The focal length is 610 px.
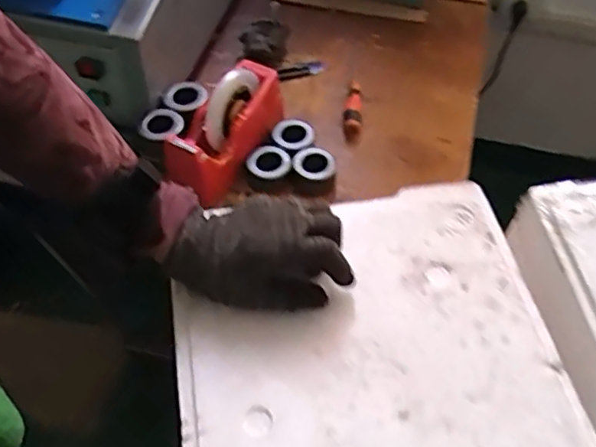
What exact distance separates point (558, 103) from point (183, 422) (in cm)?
140.6

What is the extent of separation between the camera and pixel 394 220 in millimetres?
528

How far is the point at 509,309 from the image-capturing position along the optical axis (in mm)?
477

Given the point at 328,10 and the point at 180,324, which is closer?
the point at 180,324

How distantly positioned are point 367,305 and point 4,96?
11.33 inches

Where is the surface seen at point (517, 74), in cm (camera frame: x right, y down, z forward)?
(55.8, -37.7, 155.1)

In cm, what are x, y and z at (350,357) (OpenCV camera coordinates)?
(3.9, 10.0, 44.9)

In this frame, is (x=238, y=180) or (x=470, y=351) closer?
(x=470, y=351)

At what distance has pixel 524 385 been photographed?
43.4 centimetres

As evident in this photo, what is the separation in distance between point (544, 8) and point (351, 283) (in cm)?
108.9

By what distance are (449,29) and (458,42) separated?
4.2cm

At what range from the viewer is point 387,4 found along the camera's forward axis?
107.7 cm

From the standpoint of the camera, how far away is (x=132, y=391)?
133.6 cm

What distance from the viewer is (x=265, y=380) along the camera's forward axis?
1.427 feet

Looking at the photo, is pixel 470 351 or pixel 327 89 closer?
pixel 470 351

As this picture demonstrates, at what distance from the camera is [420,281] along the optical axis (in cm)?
49.1

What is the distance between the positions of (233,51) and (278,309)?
0.64m

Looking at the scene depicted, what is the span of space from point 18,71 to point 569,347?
0.45m

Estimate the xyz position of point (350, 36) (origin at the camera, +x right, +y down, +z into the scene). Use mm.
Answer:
(91, -321, 1064)

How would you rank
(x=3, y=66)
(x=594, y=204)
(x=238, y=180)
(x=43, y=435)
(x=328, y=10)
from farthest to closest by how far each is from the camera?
(x=43, y=435)
(x=328, y=10)
(x=238, y=180)
(x=594, y=204)
(x=3, y=66)

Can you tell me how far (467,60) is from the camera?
983mm

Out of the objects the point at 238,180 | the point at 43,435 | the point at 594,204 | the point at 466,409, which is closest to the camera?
the point at 466,409

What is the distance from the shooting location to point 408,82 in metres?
0.98
